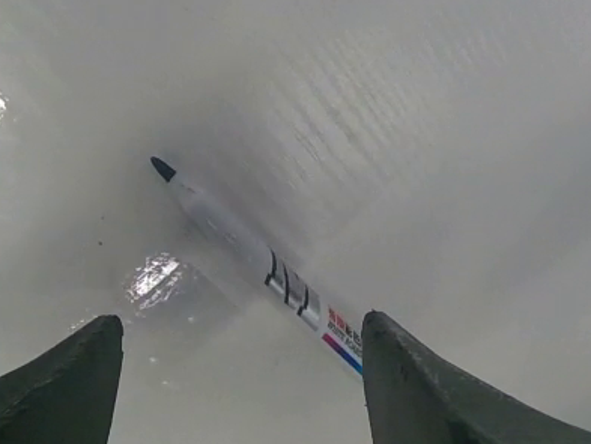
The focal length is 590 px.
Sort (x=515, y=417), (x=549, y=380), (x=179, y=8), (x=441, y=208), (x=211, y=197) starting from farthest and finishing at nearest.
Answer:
(x=549, y=380), (x=441, y=208), (x=211, y=197), (x=179, y=8), (x=515, y=417)

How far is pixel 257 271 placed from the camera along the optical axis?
162mm

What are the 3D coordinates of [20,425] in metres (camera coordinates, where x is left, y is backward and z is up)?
(0.040, -0.082, -0.029)

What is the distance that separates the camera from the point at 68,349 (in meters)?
0.111

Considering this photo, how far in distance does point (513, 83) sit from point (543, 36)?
0.047 ft

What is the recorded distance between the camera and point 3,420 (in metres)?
0.079

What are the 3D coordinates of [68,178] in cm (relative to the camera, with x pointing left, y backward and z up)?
(5.7, -14.4, 1.1)

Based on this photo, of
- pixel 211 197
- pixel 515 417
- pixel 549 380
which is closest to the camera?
pixel 515 417

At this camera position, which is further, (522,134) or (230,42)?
(522,134)

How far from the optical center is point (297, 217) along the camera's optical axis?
0.166 m

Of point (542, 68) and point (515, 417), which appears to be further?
point (542, 68)

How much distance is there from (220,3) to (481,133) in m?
0.083

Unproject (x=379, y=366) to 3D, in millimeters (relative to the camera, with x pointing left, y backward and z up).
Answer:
(-18, -125, -31)

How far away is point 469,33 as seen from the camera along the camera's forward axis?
0.158 meters

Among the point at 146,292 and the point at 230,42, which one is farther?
the point at 146,292

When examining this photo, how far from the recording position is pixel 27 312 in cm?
15.5

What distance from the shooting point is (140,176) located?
14.9 centimetres

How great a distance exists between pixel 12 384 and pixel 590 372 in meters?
0.208

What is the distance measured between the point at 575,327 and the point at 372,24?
135 mm

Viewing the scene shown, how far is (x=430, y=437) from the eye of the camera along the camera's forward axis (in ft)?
0.294

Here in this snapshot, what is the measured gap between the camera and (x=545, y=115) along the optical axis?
6.85 inches

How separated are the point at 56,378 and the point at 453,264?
12.8 centimetres

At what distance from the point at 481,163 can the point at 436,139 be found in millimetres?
18
